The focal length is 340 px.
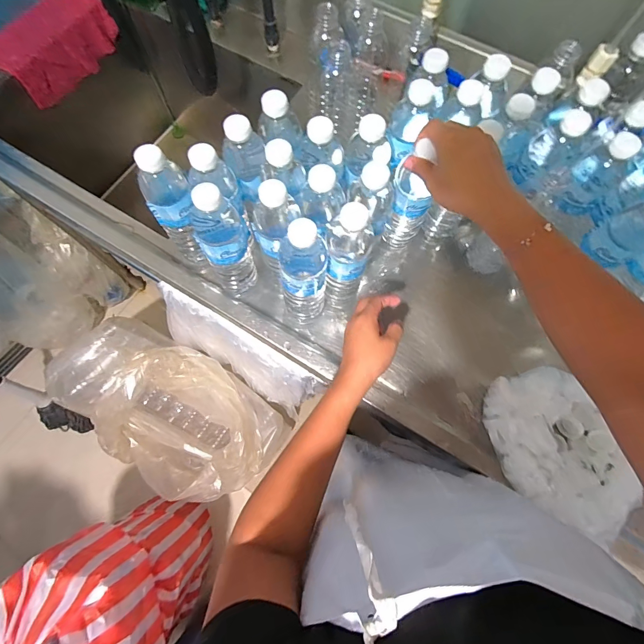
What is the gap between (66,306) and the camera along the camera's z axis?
1.303 metres

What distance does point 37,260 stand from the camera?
1.136 m

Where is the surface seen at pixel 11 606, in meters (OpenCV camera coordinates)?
(-0.562, 0.516, 0.623)

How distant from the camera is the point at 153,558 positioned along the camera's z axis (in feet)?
2.725

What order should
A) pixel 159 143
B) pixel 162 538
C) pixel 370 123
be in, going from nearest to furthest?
pixel 370 123 < pixel 162 538 < pixel 159 143

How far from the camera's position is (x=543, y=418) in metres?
0.469

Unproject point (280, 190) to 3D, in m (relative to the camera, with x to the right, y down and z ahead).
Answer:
(-0.046, -0.148, 0.387)

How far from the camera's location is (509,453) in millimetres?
457

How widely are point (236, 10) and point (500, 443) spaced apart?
3.300ft

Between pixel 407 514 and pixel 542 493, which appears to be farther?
pixel 542 493

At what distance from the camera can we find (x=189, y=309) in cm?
85.3

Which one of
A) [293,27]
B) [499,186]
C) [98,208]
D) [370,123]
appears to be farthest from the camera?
[293,27]

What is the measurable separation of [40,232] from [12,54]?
56.0 centimetres

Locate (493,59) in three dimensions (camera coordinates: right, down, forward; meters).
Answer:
(0.220, -0.337, 0.440)

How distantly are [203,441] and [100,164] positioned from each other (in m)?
0.887

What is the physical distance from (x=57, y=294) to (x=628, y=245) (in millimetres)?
1570

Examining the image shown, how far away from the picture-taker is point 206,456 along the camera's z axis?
1.041 metres

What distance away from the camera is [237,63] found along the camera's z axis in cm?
75.7

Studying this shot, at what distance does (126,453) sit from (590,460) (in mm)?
1141

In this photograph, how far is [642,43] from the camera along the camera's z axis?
0.452 metres

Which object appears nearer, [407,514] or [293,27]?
[407,514]

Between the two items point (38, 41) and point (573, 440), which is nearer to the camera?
point (573, 440)

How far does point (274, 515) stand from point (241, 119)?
0.444 meters
